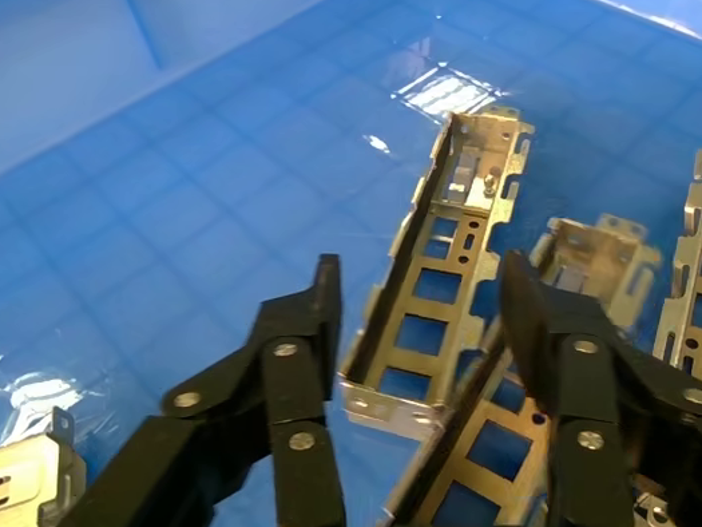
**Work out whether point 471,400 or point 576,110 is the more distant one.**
point 576,110

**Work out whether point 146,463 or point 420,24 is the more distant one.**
point 420,24

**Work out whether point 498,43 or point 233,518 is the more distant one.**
point 498,43

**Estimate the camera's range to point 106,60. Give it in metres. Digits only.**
0.26

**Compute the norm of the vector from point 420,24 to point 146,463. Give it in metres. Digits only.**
0.26

